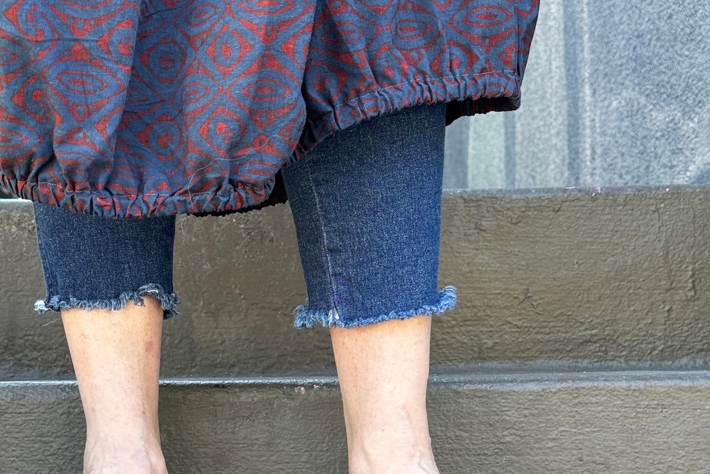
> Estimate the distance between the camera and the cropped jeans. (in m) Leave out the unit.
1.156
